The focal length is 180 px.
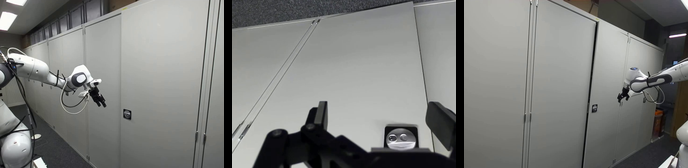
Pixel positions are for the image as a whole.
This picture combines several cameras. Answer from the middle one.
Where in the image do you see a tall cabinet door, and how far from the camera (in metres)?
(369, 64), 0.775 metres

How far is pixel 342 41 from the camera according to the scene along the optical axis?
98.7 centimetres

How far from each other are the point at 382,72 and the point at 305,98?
32.3 centimetres

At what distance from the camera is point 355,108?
619mm

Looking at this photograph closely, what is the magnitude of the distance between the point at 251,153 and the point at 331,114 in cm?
29.2

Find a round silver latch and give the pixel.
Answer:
(401,138)

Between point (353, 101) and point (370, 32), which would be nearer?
point (353, 101)

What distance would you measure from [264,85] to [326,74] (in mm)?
309

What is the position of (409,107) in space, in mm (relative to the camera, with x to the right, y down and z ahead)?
(204, 73, 570)

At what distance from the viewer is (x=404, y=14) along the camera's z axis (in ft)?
3.437

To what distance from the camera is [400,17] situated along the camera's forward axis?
3.360 ft

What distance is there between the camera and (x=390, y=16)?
107.3 cm

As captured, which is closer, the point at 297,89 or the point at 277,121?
the point at 277,121

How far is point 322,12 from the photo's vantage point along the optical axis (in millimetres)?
1354

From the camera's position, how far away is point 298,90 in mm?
770

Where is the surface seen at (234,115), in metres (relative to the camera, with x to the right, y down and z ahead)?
(-0.459, 0.131, 0.751)

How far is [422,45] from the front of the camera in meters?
0.858

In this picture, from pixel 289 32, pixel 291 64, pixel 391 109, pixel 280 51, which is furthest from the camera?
pixel 289 32

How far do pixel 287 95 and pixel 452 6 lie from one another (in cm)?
104.9
